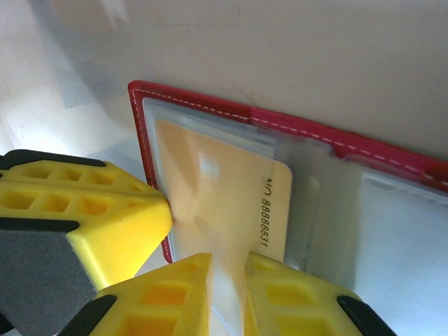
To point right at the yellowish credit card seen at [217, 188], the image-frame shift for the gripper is up.
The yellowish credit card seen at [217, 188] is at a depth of 3 inches.
